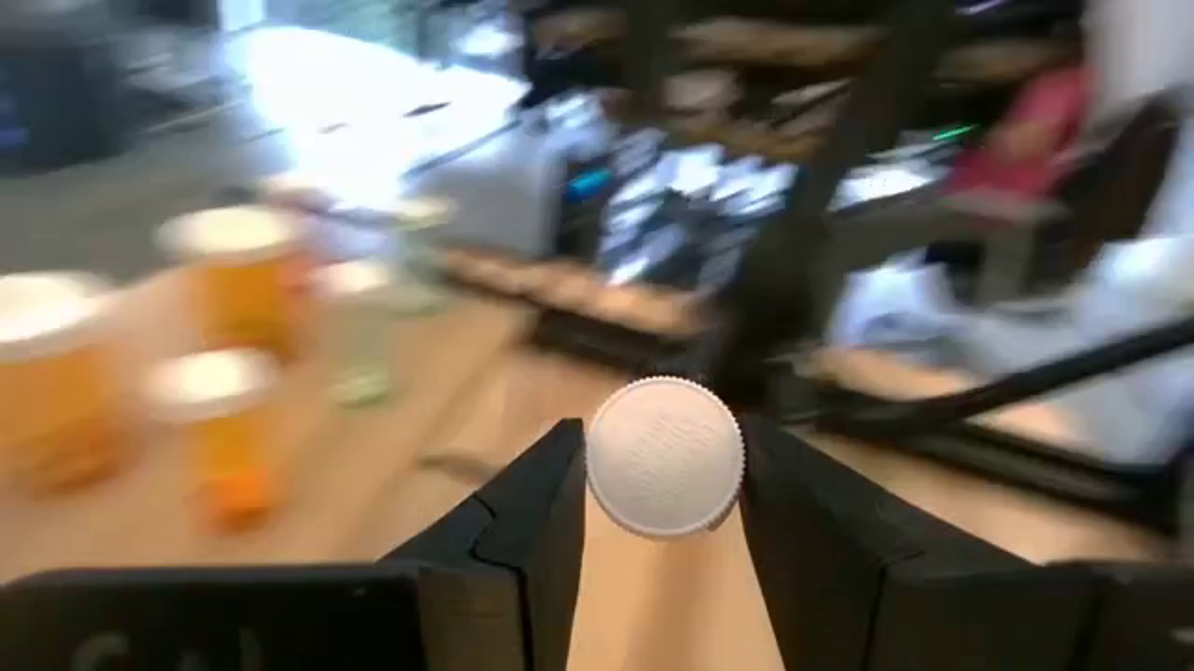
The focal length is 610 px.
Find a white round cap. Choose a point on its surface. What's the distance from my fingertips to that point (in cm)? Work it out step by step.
Where the fingertips would meet: at (659, 447), depth ≈ 11.0 cm
White round cap: at (665, 453), depth ≈ 10.0 cm
Ahead = object depth - fingertip depth = 10.0 - 11.0 = -1.0 cm
Right of the fingertips ≈ 0.0 cm
Down from the fingertips ≈ 0.0 cm
Straight-line distance = sqrt(ahead^2 + right^2 + down^2) = sqrt((-1.0)^2 + 0.0^2 + 0.0^2) = 1.0 cm
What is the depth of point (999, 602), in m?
0.044
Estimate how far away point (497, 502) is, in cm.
7.3
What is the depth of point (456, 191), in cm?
306.0
